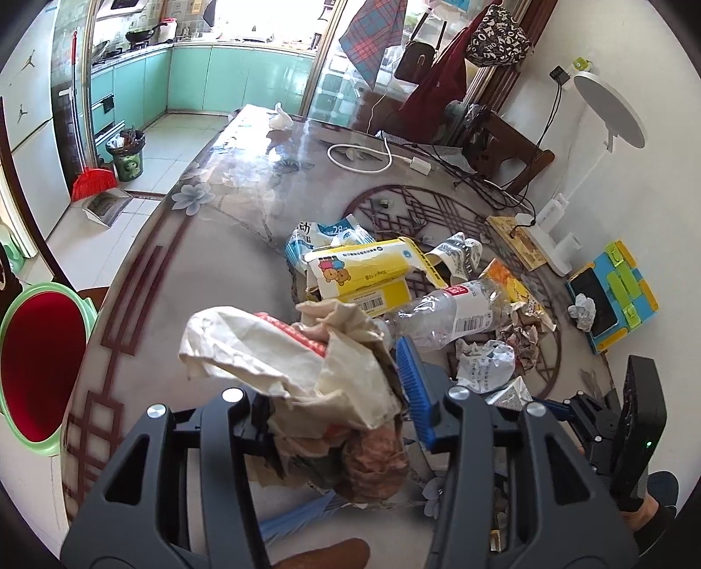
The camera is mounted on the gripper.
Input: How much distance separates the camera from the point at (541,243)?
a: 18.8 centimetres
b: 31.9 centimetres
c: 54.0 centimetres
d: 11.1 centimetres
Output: c
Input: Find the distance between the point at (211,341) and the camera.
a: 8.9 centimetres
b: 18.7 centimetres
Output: a
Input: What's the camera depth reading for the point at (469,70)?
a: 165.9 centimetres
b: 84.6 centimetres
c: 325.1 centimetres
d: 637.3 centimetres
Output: b
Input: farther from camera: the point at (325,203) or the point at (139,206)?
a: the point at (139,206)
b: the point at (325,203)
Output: a
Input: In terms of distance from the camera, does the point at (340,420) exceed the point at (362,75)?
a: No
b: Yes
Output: a
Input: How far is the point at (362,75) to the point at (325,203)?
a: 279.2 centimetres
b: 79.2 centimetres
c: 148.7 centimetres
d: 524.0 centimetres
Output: b
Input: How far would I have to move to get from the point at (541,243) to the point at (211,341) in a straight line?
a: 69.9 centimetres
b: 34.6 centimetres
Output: a
